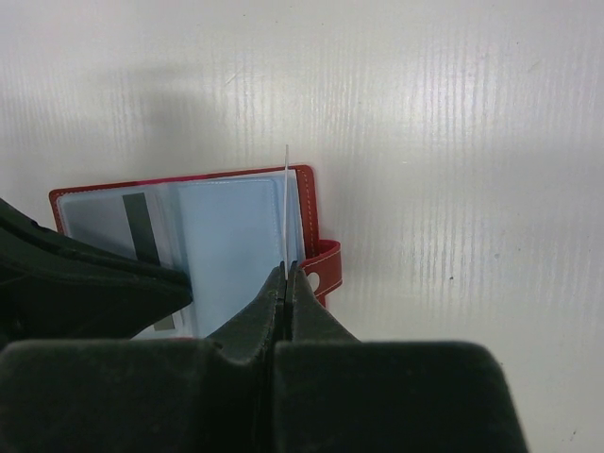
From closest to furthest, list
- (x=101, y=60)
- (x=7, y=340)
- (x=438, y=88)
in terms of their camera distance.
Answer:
(x=7, y=340) < (x=438, y=88) < (x=101, y=60)

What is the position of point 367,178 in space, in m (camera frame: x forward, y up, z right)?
(0.195, 0.026, 0.033)

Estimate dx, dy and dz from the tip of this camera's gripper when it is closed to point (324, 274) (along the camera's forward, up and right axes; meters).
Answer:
(0.036, -0.003, 0.016)

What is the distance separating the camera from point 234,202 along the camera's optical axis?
197 mm

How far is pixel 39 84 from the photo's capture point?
8.30 inches

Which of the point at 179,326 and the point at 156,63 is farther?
the point at 179,326

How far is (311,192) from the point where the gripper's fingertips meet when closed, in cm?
6.4

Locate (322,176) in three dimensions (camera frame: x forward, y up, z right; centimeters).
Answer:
(19.8, 2.8, 0.9)

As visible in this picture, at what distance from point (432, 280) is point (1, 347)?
0.648 feet

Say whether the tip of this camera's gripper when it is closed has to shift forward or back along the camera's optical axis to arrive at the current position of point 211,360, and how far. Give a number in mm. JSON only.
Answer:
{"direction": "back", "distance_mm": 110}

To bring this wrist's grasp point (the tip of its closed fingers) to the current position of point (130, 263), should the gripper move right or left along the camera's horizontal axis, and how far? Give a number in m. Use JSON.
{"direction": "left", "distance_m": 0.085}

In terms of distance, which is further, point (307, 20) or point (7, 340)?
point (307, 20)

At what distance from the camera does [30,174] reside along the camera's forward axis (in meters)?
0.22

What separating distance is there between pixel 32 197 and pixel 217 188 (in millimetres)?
125

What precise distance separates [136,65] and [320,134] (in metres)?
0.11

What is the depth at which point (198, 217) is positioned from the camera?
20.3cm

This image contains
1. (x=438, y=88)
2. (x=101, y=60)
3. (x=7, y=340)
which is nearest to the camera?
(x=7, y=340)

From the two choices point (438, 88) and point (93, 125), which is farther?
point (93, 125)

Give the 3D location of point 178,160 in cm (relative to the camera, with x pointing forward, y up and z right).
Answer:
(20.8, 3.8, -7.1)

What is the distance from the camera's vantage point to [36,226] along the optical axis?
16.9 cm

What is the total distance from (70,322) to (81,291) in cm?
1.7

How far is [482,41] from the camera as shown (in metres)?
0.17

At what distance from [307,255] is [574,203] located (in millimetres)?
138

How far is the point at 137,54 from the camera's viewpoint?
0.20 metres

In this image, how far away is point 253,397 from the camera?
50 millimetres

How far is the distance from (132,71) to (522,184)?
0.21m

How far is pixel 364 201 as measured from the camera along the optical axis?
198 mm
